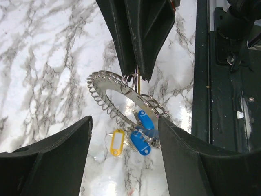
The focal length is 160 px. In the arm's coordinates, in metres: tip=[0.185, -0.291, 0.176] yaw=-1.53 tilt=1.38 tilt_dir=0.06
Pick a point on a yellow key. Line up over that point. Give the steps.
Yellow key: pixel (117, 142)
Spot straight below the gripper: (135, 153)
Offset right in the picture ~ -0.032 m
Offset up in the picture ~ 0.019 m
Picture right, in the arm's axes = (cos(yaw), sin(yaw)) = (cos(-1.53), sin(-1.53)) = (0.041, -0.999)
Picture up, in the arm's axes = (-sin(yaw), cos(yaw)) = (0.999, 0.041)
Move = offset right * picture right + offset up * picture up = -0.032 * (0.041, -0.999) + 0.019 * (0.999, 0.041) = (0.018, 0.033) m
Goal = tip + move = (0.185, -0.291) + (0.018, 0.033) = (0.203, -0.258) m
Distance to move = sqrt(0.018**2 + 0.033**2) = 0.038 m
Already lined up (within 0.02 m)? 0.038 >= 0.02, so no
